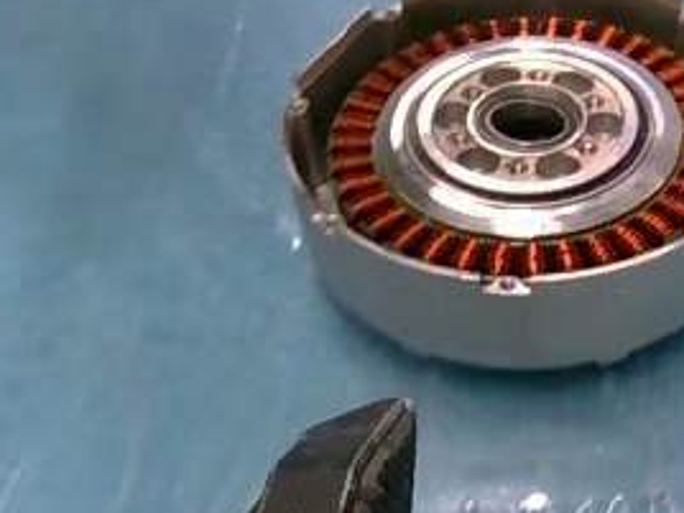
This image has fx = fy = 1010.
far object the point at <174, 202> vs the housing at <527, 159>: the point at <174, 202>
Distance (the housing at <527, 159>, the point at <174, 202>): 8.7 cm
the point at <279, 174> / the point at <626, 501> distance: 11.2 cm
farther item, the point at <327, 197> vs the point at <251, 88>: the point at <251, 88>
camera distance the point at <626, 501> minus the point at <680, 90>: -3.0 cm
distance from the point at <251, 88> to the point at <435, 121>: 7.5 cm
